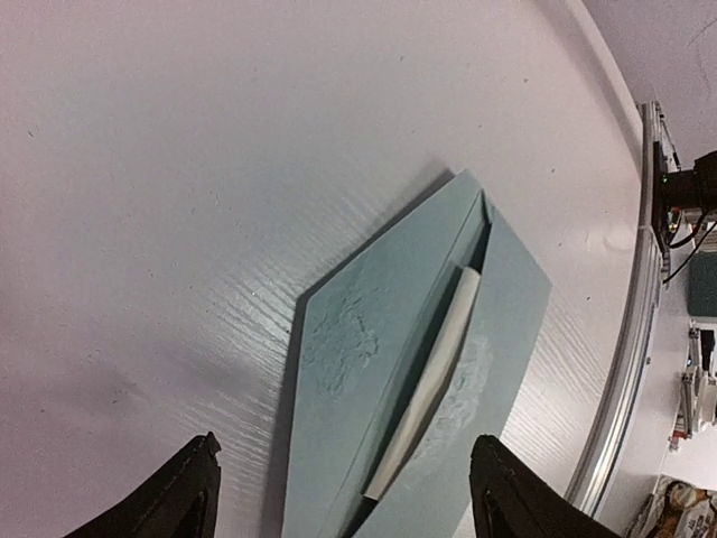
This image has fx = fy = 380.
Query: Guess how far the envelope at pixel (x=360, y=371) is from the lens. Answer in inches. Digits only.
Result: 6.7
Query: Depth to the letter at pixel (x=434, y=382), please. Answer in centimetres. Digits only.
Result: 18.6
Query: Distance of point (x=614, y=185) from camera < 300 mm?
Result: Nope.
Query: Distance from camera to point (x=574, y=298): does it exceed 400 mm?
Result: Nope.
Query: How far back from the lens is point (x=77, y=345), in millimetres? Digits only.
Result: 109
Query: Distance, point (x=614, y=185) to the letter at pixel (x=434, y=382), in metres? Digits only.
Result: 0.356
